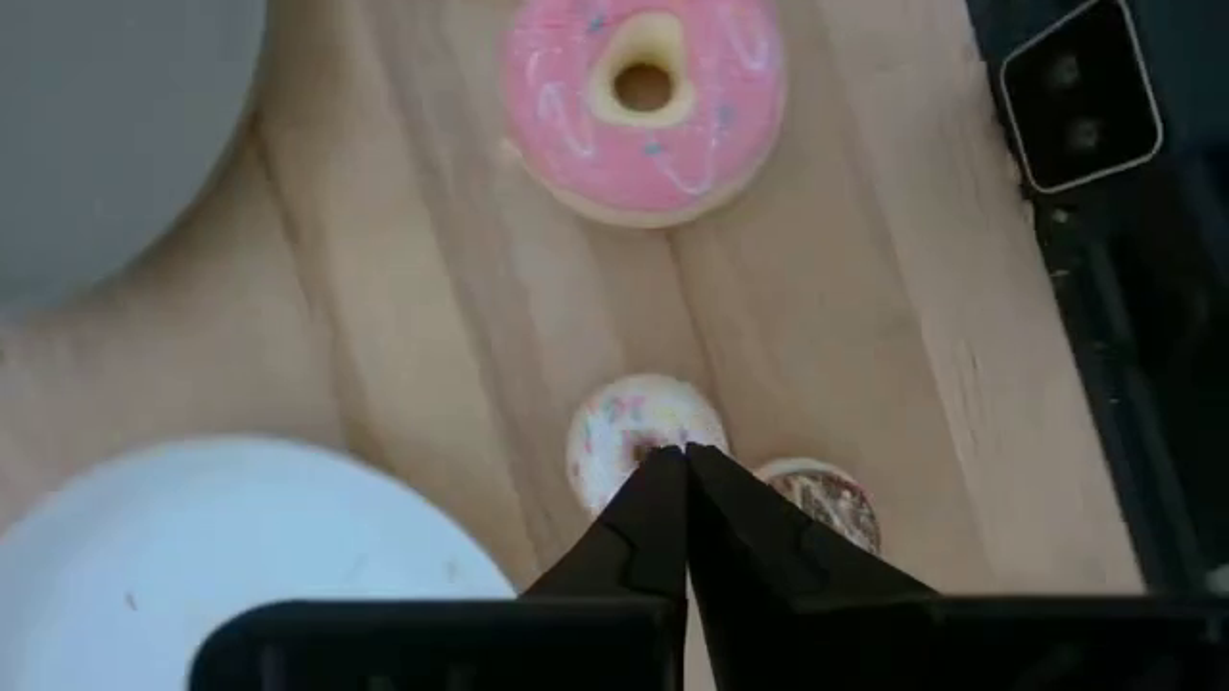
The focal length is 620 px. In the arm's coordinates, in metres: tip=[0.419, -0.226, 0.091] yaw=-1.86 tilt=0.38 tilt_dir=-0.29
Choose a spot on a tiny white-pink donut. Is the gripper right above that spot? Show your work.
Tiny white-pink donut: at (638, 427)
Going straight down, the gripper lands at: (654, 425)
Gap right in the picture ≈ -0.005 m
Gap up in the picture ≈ 0.000 m
Picture right, in the arm's axes = (cos(yaw), sin(yaw)) = (cos(-1.86), sin(-1.86)) = (-0.285, -0.958)
Picture up, in the arm's axes = (-sin(yaw), cos(yaw)) = (0.958, -0.285)
Move = gap right · picture right + gap up · picture up = -0.005 · (-0.285, -0.958) + 0.000 · (0.958, -0.285) = (0.001, 0.005) m
Goal = tip + move = (0.419, -0.226) + (0.001, 0.005) = (0.420, -0.221) m
Length of the move = √(0.001² + 0.005²) = 0.005 m
Lined up (within 0.02 m)? 0.005 < 0.02, so yes
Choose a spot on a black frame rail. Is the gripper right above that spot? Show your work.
Black frame rail: at (1133, 346)
Going straight down, the gripper lands at: (654, 425)
Gap right in the picture ≈ 0.151 m
Gap up in the picture ≈ 0.024 m
Picture right, in the arm's axes = (cos(yaw), sin(yaw)) = (cos(-1.86), sin(-1.86)) = (-0.285, -0.958)
Picture up, in the arm's axes = (-sin(yaw), cos(yaw)) = (0.958, -0.285)
Move = gap right · picture right + gap up · picture up = 0.151 · (-0.285, -0.958) + 0.024 · (0.958, -0.285) = (-0.020, -0.151) m
Goal = tip + move = (0.419, -0.226) + (-0.020, -0.151) = (0.399, -0.377) m
Length of the move = √((-0.020)² + (-0.151)²) = 0.152 m
Lined up (within 0.02 m)? 0.152 ≥ 0.02, so no
